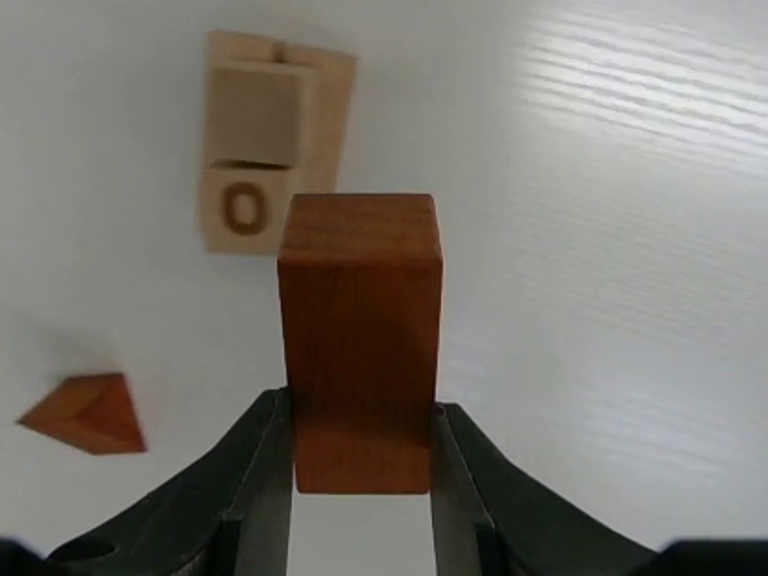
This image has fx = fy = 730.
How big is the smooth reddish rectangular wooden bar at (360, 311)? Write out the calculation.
Actual size ≈ 6.2 cm
Endpoints: (360, 196), (360, 492)
Apparent size = 492 - 196 = 296 px
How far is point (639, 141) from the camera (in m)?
0.261
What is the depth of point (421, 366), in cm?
13.9
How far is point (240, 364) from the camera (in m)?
0.317
